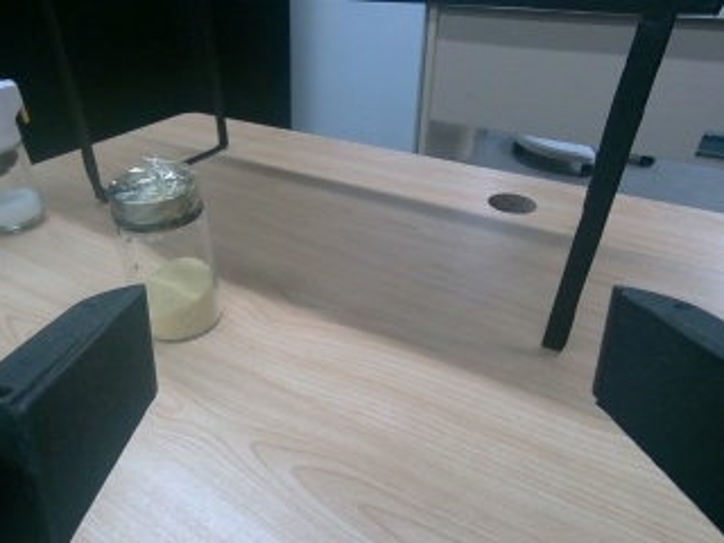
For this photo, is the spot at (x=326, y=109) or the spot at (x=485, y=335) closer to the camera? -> The spot at (x=485, y=335).
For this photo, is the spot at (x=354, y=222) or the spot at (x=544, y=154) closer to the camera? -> The spot at (x=354, y=222).
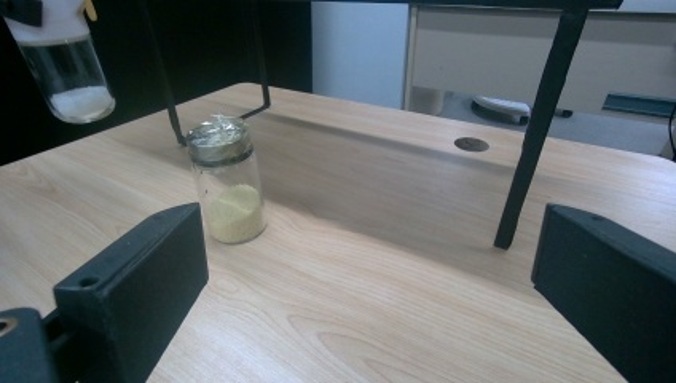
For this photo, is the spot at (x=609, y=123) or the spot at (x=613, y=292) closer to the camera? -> The spot at (x=613, y=292).
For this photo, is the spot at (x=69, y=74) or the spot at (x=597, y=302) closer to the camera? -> The spot at (x=597, y=302).
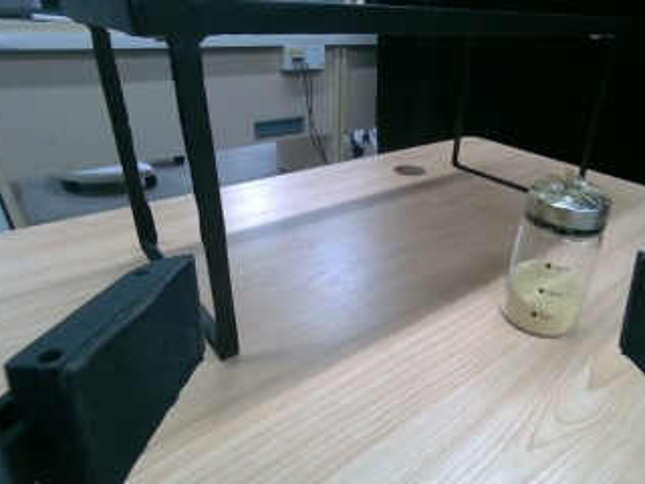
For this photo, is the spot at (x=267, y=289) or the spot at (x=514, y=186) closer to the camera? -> The spot at (x=267, y=289).
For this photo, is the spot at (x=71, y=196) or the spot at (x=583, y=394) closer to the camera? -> The spot at (x=583, y=394).
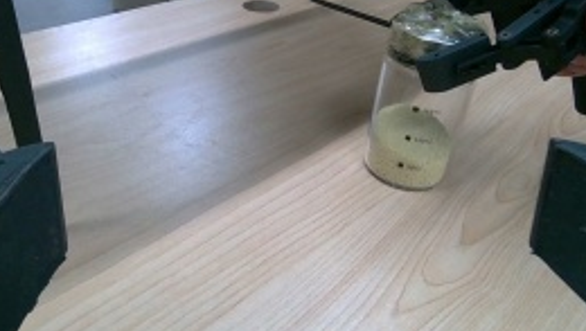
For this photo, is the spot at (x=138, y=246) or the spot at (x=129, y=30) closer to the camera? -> The spot at (x=138, y=246).
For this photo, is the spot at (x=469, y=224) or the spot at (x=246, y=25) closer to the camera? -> The spot at (x=469, y=224).
